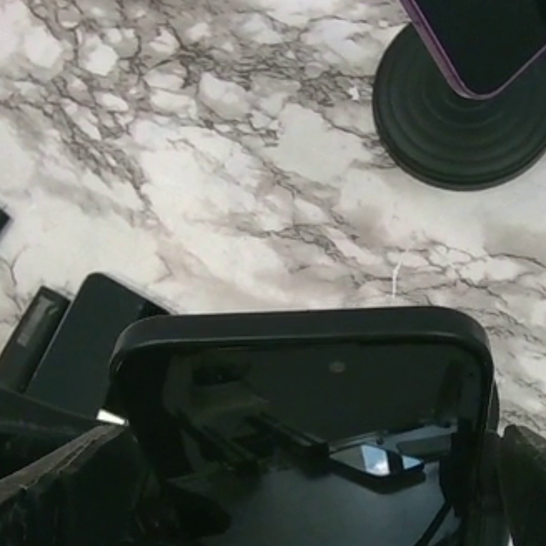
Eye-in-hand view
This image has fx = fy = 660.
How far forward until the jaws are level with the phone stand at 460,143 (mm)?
252
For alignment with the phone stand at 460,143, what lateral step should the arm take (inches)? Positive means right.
+3.0
